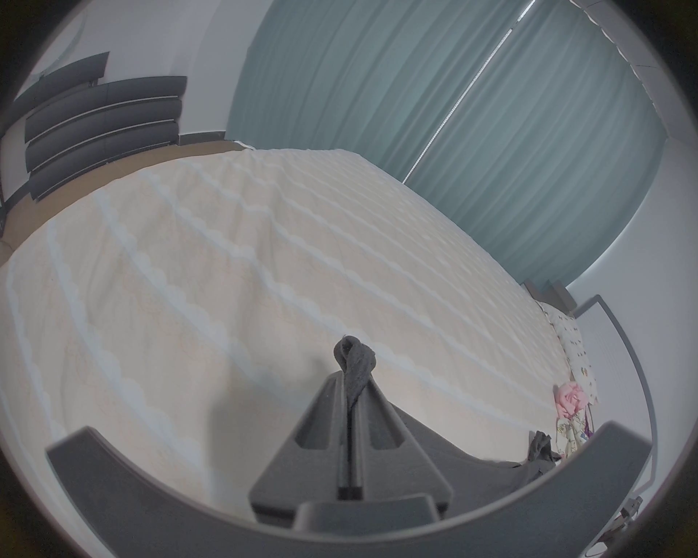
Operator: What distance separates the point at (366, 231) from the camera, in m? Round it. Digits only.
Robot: 0.33
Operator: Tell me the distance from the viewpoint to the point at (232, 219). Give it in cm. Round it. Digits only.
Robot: 20
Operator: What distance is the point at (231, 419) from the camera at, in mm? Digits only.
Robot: 91
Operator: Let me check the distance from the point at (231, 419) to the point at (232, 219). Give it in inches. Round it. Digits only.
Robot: 8
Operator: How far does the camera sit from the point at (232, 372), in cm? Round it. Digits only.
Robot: 11
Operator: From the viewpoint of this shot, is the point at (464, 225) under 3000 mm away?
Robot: yep
